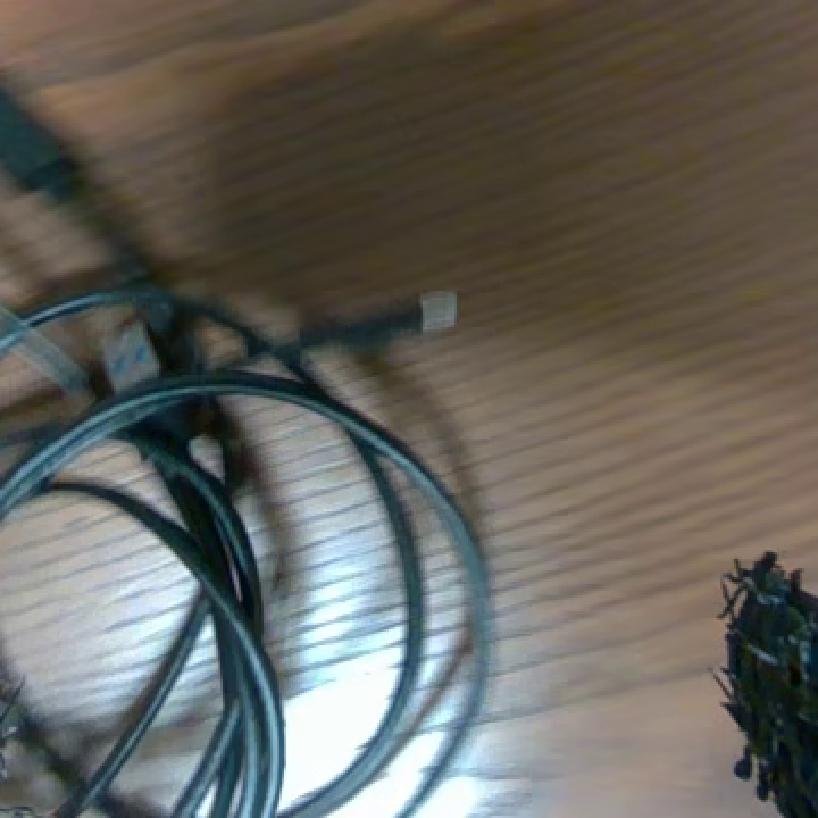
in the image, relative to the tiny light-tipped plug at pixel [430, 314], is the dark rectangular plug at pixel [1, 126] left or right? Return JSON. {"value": "left"}
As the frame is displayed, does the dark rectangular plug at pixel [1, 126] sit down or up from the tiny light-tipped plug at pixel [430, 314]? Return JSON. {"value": "up"}
